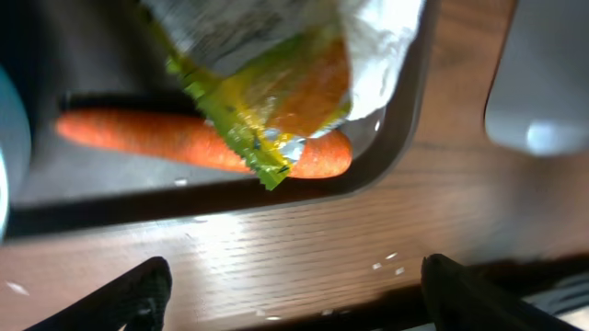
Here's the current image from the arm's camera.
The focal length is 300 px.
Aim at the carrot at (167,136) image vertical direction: up
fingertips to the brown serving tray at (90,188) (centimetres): 11.5
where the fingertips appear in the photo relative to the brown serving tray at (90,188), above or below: below
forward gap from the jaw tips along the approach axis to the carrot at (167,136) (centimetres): 5.1
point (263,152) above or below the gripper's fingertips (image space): above
